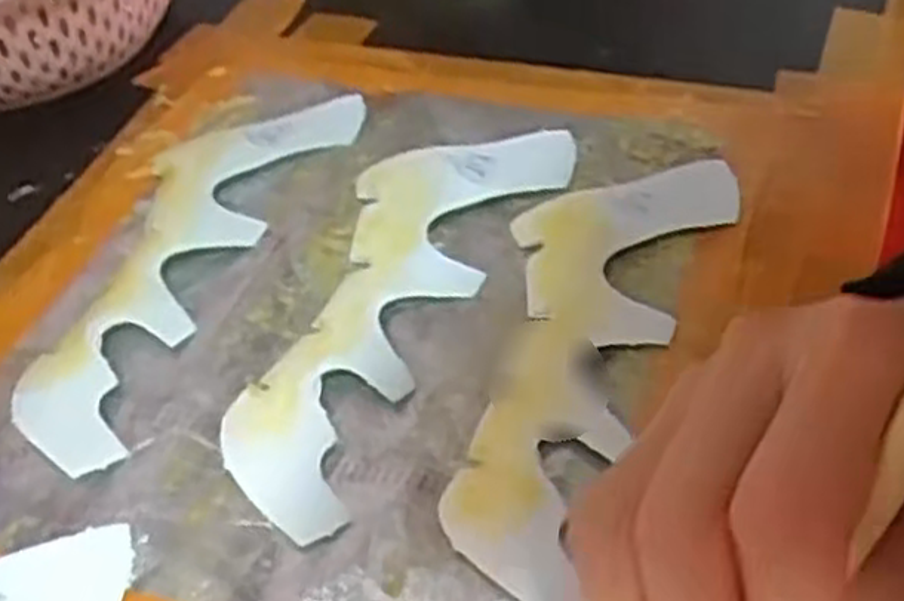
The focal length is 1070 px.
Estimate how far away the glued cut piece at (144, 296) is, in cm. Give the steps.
Endpoints: (349, 94), (72, 479)
Actual size ≈ 19.6 cm
Size in the image = sqrt((349 - 72)^2 + (479 - 94)^2) = 474 px
Distance = focal length * actual size / size in the image = 1070 * 19.6 / 474 = 44.2 cm
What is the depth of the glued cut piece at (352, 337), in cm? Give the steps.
Endpoints: (569, 130), (297, 546)
Actual size ≈ 19.3 cm
Size in the image = sqrt((569 - 297)^2 + (546 - 130)^2) = 497 px
Distance = focal length * actual size / size in the image = 1070 * 19.3 / 497 = 41.6 cm
